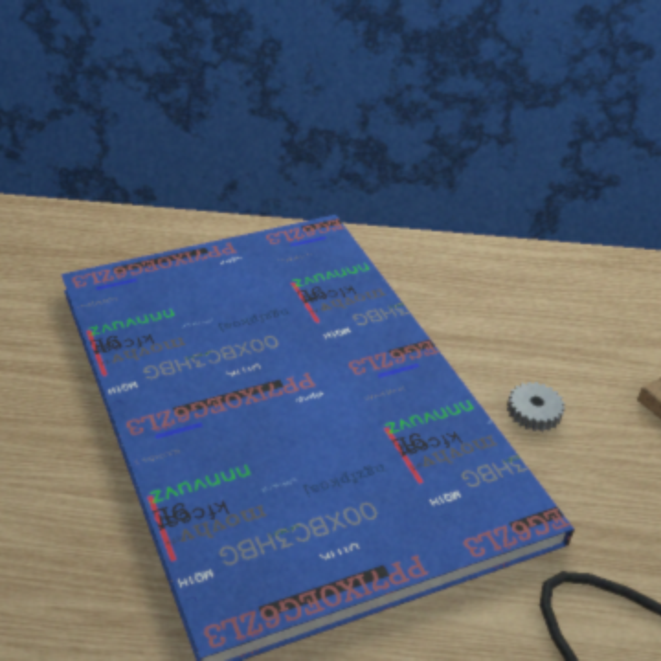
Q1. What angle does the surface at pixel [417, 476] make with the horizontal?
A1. 0°

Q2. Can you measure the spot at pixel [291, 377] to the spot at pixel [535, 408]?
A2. 12 centimeters

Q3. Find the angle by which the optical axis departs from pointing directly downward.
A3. 48°

